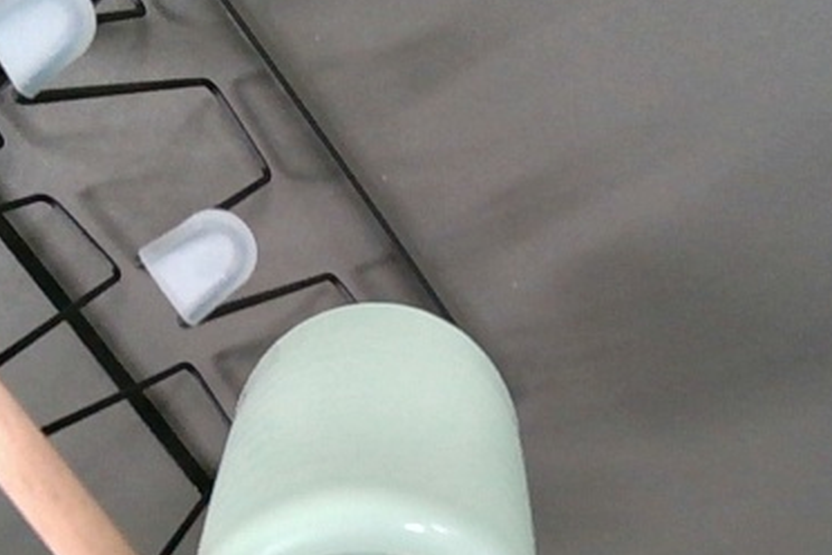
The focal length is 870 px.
- From the camera's point of view, does the peg need to move closer or farther to get to the holder located at (188, 92)?
= farther
- Which direction in the image, down or up, should the peg be moved toward the holder located at (188, 92)?
= up
- Is the peg less broad than 4 centimeters?
= yes
- Keeping the camera still, which direction would the peg have to move to be centred left-to-right in the image? Answer left or right.
= right
